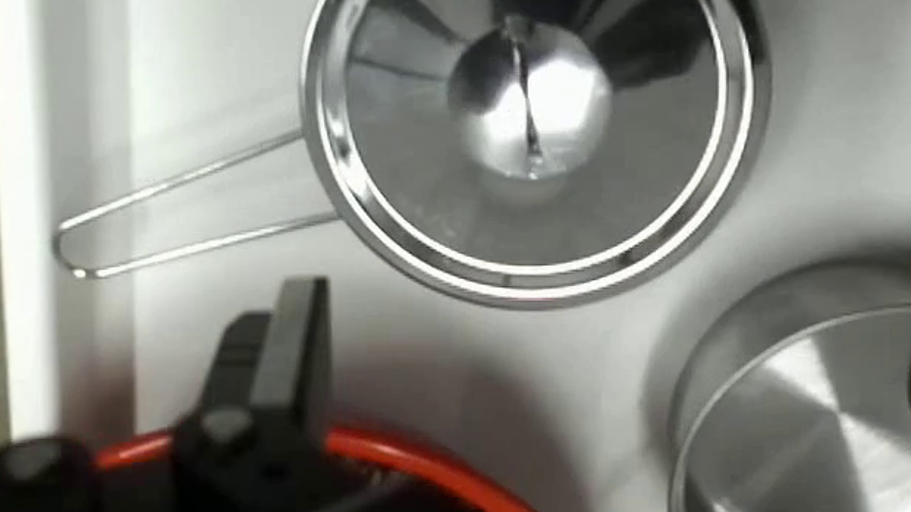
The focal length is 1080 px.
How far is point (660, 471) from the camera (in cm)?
29.0
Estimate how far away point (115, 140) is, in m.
0.270
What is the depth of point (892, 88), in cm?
25.2
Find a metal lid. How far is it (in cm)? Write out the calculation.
Pixel: (534, 55)
Opposite edges: (302, 81), (763, 81)
Apparent size = 763 − 302 = 461 px
True size ≈ 9.8 cm
Distance from the camera = focal length × true size / apparent size = 1080 × 9.8 / 461 = 23.0 cm
